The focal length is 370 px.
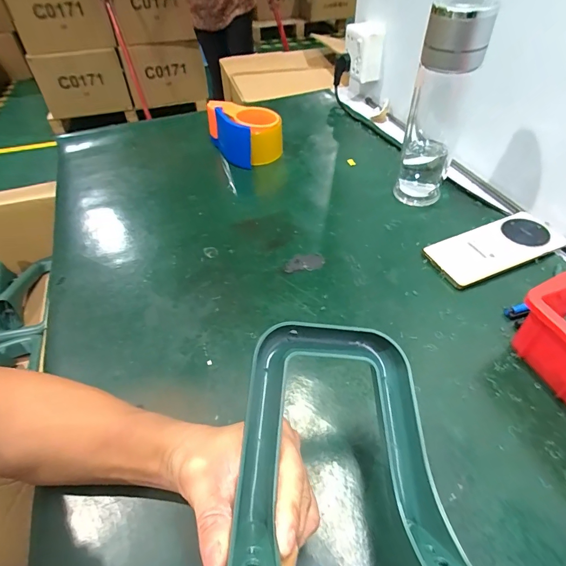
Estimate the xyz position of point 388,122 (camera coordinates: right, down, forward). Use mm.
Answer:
(216, -329, 770)

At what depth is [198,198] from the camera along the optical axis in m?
0.607

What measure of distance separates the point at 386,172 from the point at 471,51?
22.3cm

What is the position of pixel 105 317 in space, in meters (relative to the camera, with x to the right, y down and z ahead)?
(-0.210, 0.041, 0.433)

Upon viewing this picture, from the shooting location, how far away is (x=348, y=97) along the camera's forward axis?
884 millimetres

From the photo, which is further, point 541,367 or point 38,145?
point 38,145

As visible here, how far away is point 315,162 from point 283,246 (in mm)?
246

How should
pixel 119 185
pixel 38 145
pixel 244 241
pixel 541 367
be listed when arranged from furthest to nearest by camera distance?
1. pixel 38 145
2. pixel 119 185
3. pixel 244 241
4. pixel 541 367

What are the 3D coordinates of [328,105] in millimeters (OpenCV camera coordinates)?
(101, -394, 835)

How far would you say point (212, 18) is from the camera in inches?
68.38

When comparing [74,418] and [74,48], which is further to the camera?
[74,48]

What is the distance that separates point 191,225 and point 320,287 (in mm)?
229

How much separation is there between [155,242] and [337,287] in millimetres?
272

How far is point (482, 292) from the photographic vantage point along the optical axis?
435 mm

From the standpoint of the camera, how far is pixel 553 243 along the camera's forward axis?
0.462 metres

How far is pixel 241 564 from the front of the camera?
175 millimetres

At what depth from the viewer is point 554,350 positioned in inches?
13.03

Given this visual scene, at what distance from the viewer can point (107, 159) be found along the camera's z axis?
2.255ft

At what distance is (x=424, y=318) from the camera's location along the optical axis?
0.409 meters

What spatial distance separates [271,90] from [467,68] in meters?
0.735

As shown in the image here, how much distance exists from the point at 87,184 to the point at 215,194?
23.4cm

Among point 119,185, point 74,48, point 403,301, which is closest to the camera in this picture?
point 403,301

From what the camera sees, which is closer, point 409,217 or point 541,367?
point 541,367
